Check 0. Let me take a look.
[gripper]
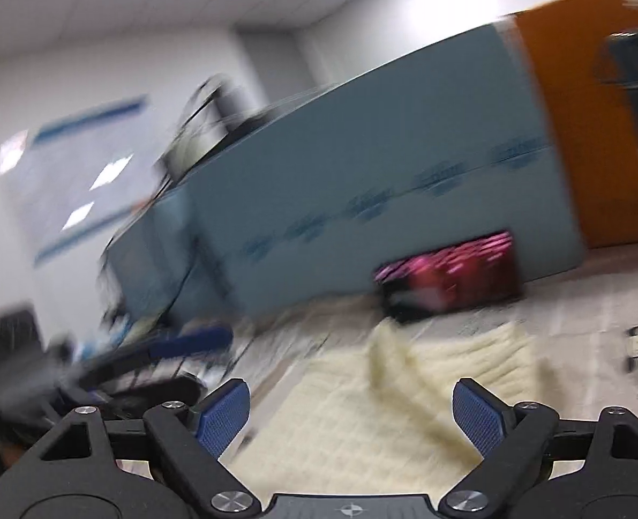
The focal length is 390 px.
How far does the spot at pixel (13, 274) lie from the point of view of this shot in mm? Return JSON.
{"estimate_mm": 1755}
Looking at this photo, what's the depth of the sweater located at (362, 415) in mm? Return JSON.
{"estimate_mm": 288}
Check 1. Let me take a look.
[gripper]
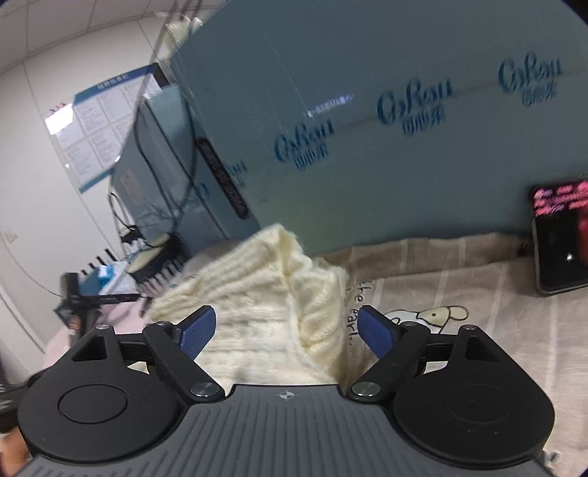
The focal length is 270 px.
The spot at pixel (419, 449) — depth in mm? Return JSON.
{"estimate_mm": 36}
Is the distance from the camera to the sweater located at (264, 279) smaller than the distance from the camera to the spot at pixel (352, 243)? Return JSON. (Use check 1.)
{"estimate": true}
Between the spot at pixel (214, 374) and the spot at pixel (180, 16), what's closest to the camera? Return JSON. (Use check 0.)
{"estimate": "spot at pixel (214, 374)"}
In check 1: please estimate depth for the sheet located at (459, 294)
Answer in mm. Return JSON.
{"estimate_mm": 160}
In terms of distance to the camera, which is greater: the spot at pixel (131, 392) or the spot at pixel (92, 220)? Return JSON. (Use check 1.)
{"estimate": "spot at pixel (92, 220)"}
